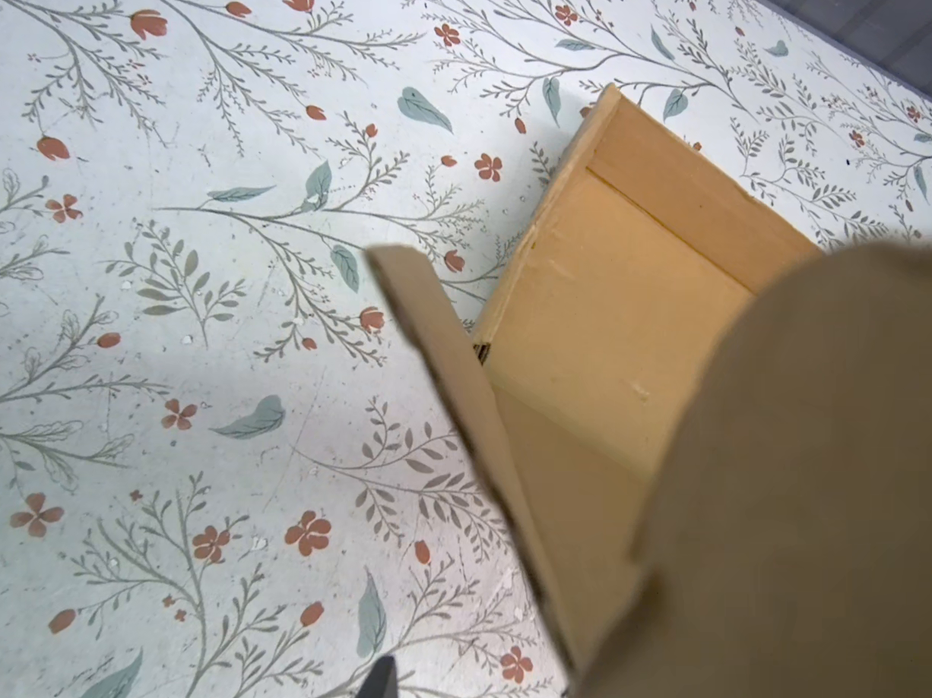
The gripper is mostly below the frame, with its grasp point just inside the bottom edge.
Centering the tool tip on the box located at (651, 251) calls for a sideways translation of 0.104 meters to the right.
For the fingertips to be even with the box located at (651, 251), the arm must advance 0.244 meters.
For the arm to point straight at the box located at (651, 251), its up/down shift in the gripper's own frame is 0.022 meters up.
